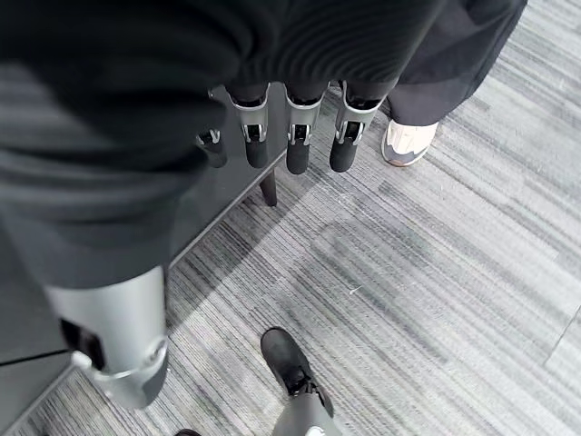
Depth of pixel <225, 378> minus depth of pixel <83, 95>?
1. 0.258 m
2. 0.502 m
2. 0.502 m
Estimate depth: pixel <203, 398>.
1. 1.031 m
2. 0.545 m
2. 0.545 m
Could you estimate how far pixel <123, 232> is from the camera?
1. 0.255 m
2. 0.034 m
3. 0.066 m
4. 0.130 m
3. 0.066 m
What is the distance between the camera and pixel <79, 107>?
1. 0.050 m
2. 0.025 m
1. 0.050 m
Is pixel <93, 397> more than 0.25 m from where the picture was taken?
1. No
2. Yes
2. Yes
